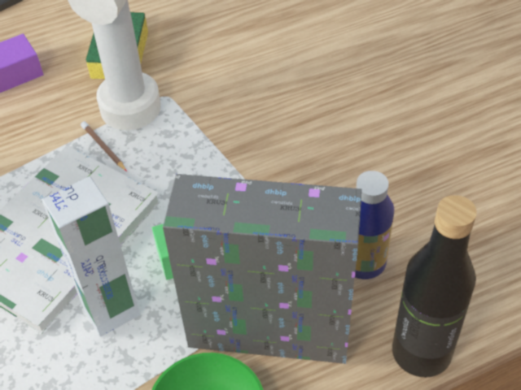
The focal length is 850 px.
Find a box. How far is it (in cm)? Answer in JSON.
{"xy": [264, 265], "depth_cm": 71.2}
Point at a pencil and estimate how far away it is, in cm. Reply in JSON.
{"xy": [102, 145], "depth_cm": 101.3}
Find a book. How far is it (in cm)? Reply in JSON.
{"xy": [35, 243], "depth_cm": 91.6}
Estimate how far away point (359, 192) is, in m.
0.702
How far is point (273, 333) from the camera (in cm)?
80.4
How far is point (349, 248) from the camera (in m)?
0.676
